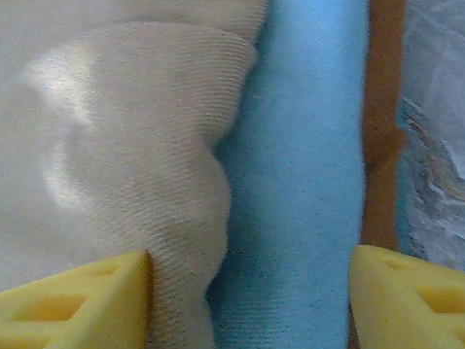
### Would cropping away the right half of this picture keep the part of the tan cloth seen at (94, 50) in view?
yes

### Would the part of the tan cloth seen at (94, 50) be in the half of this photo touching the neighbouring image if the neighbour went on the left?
yes

